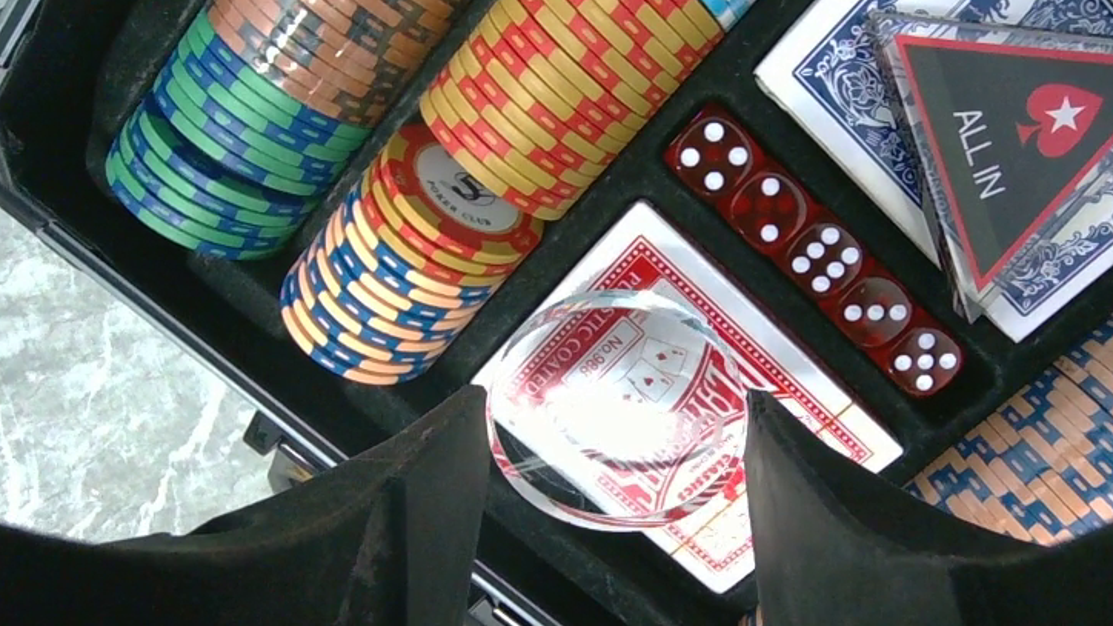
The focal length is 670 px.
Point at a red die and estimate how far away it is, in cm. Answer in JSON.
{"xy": [927, 352], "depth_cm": 16.2}
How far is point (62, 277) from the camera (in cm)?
19.7
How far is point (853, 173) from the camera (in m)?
0.149
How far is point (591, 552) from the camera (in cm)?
16.8
